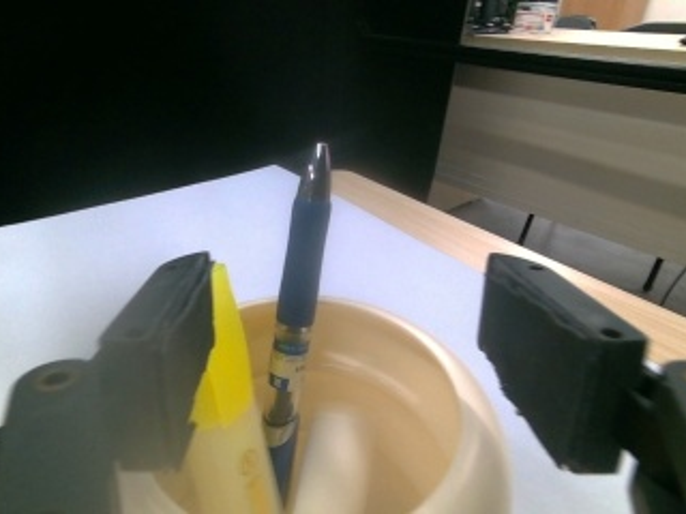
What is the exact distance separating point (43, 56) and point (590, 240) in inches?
71.74

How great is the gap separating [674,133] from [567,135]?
0.24 metres

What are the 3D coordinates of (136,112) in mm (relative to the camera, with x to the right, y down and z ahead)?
(-359, -251, 778)

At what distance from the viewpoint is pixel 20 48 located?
65.1 cm

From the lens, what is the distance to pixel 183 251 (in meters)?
0.37

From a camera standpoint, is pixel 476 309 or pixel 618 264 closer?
pixel 476 309

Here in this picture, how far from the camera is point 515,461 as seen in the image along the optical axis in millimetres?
214

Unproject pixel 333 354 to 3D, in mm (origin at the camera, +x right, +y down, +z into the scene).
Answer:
(-4, 34, 163)

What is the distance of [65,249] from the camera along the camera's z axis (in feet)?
1.21

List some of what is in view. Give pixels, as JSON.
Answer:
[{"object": "cup", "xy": [451, 407]}, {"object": "yellow marker", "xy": [224, 363]}, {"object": "pen", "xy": [303, 247]}]

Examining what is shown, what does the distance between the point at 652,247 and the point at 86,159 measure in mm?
1333

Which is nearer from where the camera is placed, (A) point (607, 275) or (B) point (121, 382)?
(B) point (121, 382)

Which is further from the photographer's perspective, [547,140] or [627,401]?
[547,140]

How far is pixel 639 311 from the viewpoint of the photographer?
1.170 feet

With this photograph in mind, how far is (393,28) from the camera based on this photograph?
4.006 ft

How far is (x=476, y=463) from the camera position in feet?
0.34

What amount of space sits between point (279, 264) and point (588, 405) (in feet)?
0.97

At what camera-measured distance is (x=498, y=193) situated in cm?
154.4
